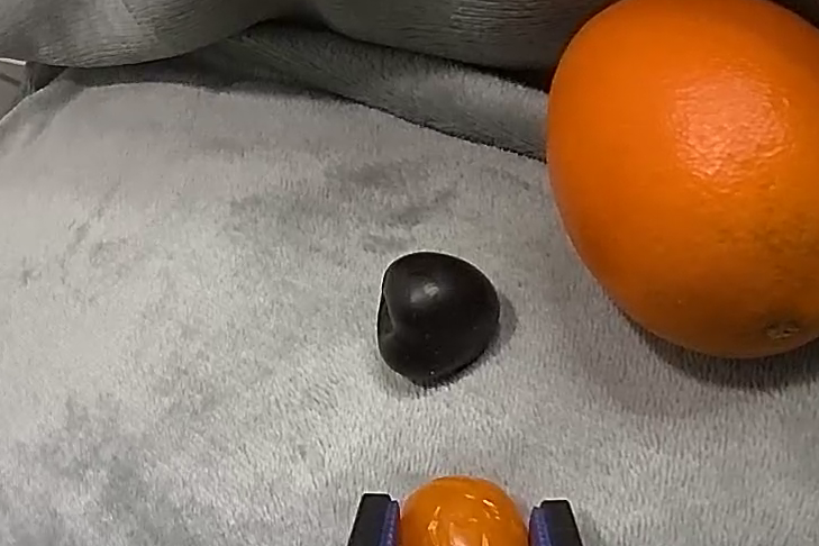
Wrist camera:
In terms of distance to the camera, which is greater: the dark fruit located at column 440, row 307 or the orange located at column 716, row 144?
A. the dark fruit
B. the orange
A
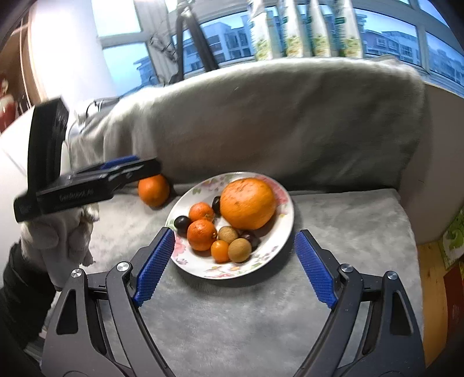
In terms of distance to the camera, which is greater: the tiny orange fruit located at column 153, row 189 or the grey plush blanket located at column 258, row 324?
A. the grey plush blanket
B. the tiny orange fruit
B
